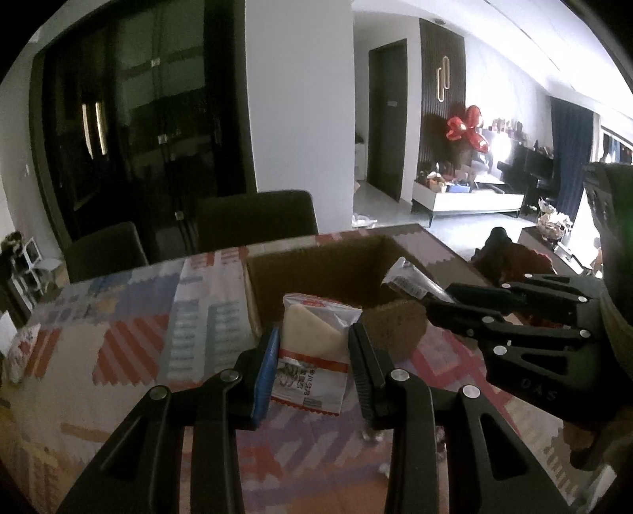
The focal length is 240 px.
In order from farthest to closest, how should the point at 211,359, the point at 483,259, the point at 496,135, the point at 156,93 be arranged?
1. the point at 496,135
2. the point at 156,93
3. the point at 483,259
4. the point at 211,359

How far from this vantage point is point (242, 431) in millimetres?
269

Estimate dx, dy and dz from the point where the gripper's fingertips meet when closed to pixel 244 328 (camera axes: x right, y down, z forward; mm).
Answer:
(-127, 74, 294)

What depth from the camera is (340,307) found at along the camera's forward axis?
0.419 feet

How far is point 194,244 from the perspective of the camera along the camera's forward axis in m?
1.501

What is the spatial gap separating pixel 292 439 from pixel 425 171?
8.736 ft

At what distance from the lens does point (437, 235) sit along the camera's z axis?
2.119 meters

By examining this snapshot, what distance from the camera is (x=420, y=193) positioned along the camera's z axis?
7.537 feet

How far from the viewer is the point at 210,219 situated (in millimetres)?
693

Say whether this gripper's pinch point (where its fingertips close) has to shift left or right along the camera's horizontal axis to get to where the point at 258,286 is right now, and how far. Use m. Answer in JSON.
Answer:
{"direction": "left", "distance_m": 0.084}

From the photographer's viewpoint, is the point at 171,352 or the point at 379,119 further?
the point at 379,119

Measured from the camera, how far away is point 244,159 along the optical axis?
46.87 inches

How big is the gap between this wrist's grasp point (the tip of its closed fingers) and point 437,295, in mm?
87

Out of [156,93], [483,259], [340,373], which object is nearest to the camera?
[340,373]

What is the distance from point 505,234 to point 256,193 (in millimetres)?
790

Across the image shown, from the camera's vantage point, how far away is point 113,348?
36.3cm

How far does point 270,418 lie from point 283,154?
1.267 m

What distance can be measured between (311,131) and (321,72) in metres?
0.364

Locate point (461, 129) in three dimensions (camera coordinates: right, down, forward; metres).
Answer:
(1.563, -1.481, 1.916)

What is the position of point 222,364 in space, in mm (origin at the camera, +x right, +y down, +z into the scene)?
(-151, 158, 361)

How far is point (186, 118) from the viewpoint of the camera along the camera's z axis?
103.3 centimetres

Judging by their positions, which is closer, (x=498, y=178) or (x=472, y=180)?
(x=472, y=180)

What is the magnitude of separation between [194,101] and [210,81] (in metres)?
0.144

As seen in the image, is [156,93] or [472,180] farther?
[472,180]

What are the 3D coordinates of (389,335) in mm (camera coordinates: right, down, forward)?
(97, 85, 292)

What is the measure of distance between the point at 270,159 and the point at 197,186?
0.482 m

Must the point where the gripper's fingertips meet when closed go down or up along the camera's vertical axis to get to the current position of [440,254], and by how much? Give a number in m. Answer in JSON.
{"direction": "up", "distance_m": 0.076}
